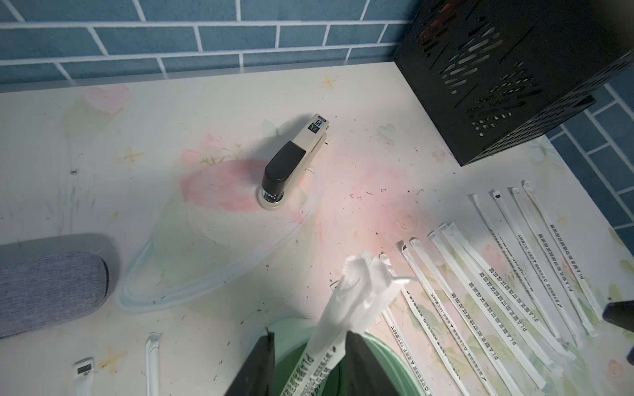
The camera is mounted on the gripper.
(1) gripper pushed 10 cm where it points... still short of the grey fabric case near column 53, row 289? Answer yes or no.
Solution: no
(2) Should the jaws be shifted right to match up with the grey fabric case? Answer yes or no.
Solution: no
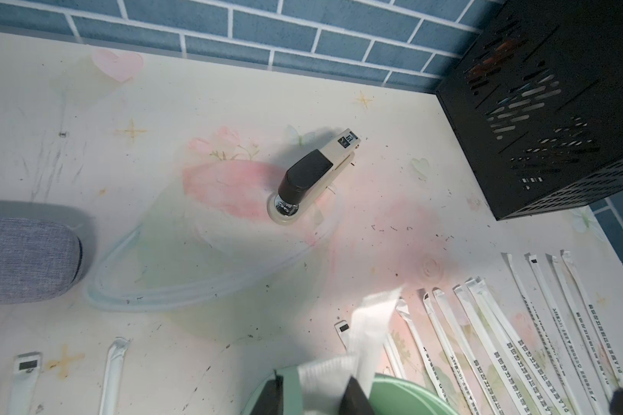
(3) gripper pushed 10 cm where it points... still short of the stapler? Answer yes or no.
Solution: yes
(4) Should the jaws be shifted right to match up with the grey fabric case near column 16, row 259? Answer yes or no.
Solution: no
